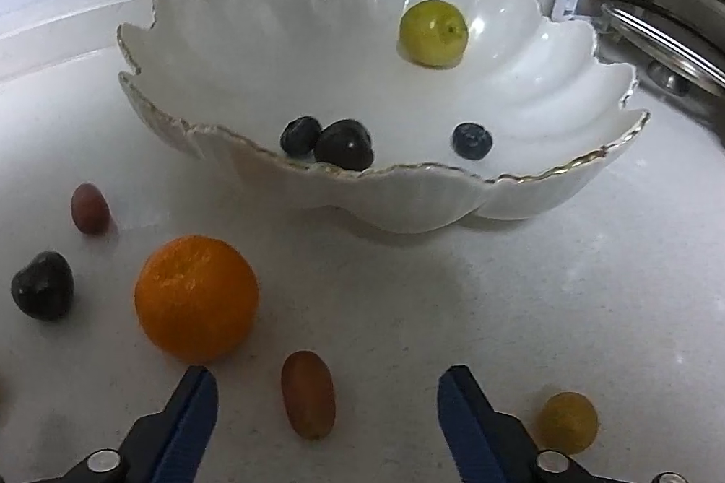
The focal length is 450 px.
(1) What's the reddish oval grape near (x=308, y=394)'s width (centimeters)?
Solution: 1.8 cm
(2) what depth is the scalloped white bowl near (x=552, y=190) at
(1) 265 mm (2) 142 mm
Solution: 2
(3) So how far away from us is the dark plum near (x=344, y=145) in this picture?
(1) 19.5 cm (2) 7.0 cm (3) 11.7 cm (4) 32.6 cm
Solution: 1
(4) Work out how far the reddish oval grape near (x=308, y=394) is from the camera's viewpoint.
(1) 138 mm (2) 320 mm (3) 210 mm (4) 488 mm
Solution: 1
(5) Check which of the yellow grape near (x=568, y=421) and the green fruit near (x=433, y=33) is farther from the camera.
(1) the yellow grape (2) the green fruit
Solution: 2
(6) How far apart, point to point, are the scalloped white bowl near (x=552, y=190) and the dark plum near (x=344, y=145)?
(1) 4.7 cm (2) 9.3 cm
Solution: 2
